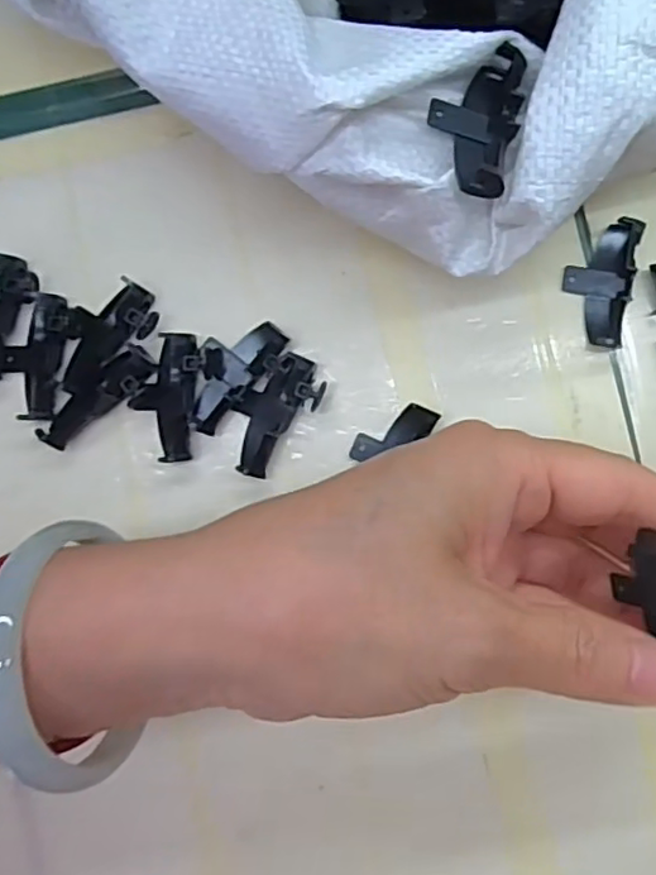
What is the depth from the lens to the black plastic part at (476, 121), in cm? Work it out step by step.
Opposite edges: (505, 42), (468, 196)
True size parallel to the image plane ≈ 4.2 cm
Size in the image = √((505 − 468)² + (196 − 42)²) = 158 px
Focal length ≈ 730 px
Distance from the camera = focal length × true size ÷ size in the image = 730 × 4.2 ÷ 158 = 19.4 cm
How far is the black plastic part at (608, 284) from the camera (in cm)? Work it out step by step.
Opposite edges: (623, 217), (595, 348)
True size parallel to the image plane ≈ 4.4 cm
Size in the image = √((623 − 595)² + (348 − 217)²) = 134 px
Distance from the camera = focal length × true size ÷ size in the image = 730 × 4.4 ÷ 134 = 24.0 cm
